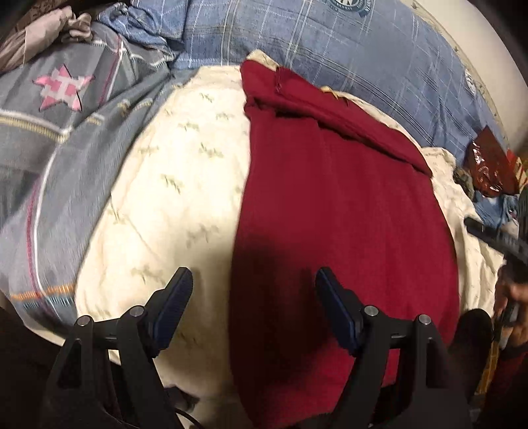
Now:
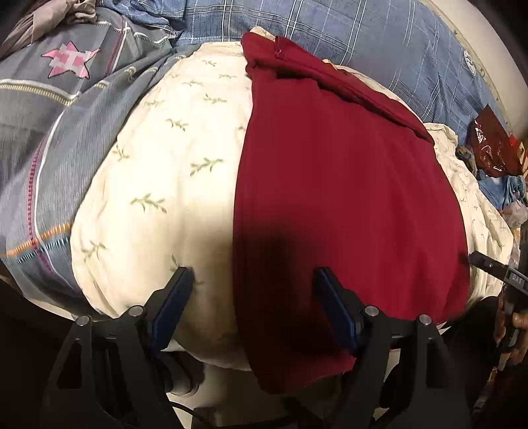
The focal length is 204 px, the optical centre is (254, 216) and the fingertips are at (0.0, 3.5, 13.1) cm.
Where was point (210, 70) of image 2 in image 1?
[207, 108]
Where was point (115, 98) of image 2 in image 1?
[109, 140]
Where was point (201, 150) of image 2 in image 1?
[197, 216]
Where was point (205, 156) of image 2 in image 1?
[201, 223]
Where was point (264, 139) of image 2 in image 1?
[261, 201]
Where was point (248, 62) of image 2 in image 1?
[247, 99]
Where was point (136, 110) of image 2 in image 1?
[129, 155]
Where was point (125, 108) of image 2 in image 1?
[118, 155]
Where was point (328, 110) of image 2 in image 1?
[328, 153]
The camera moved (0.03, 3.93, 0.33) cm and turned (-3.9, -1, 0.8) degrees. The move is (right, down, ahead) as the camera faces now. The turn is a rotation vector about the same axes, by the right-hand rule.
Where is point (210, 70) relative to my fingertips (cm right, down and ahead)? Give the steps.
Match in image 1: (207, 108)
Lens distortion: too large to triangulate
Depth ≈ 20.7 cm
Right of the camera ≈ -5.6 cm
Down from the camera ≈ -18.5 cm
From the fingertips = (right, down, depth) - fingertips = (-5.6, -18.5, 20.7) - (0.0, 3.5, 13.1) = (-5.6, -22.0, 7.6) cm
Between the fingers? no
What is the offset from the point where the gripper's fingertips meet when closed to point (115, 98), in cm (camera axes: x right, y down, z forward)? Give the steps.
Match in image 1: (109, 140)
Lens distortion: too large to triangulate
Depth ≈ 15.2 cm
Right of the camera ≈ -14.7 cm
Down from the camera ≈ -12.5 cm
From the fingertips = (right, down, depth) - fingertips = (-14.7, -12.5, 15.2) - (0.0, 3.5, 13.1) = (-14.7, -16.0, 2.1) cm
Between the fingers? no
